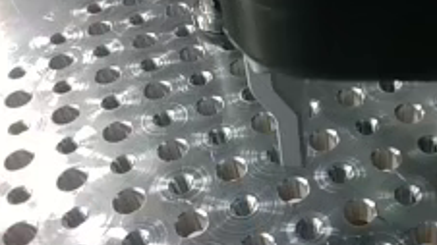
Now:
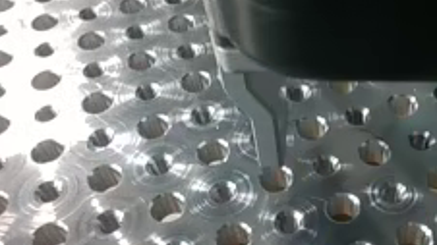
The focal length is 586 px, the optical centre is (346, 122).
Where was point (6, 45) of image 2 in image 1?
[78, 161]
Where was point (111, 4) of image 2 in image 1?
[184, 105]
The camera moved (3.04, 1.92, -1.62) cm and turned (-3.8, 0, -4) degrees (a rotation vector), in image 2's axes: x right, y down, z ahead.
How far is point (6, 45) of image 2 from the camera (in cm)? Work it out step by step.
In image 1: (78, 161)
Lens distortion: small
Without the rotation = (78, 161) rotated by (3.8, 0, 4) degrees = (78, 103)
Parallax in x = 78 − 6 = 72 px
Pixels from centre = 78 − 346 = -268 px
Depth = (focal length × move right − pixels from centre × move ahead) / parallax = (586 × 3.04 − (-268) × (-1.62)) / 72 = (1781.44 − 434.16) / 72 = 1347.28 / 72 = 18.7 cm
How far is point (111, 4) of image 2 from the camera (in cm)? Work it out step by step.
In image 1: (184, 105)
Lens distortion: small
Without the rotation = (184, 105) rotated by (3.8, 0, 4) degrees = (186, 55)
Parallax in x = 186 − 111 = 75 px
Pixels from centre = 186 − 346 = -160 px
Depth = (focal length × move right − pixels from centre × move ahead) / parallax = (586 × 3.04 − (-160) × (-1.62)) / 75 = (1781.44 − 259.2) / 75 = 1522.24 / 75 = 20.3 cm
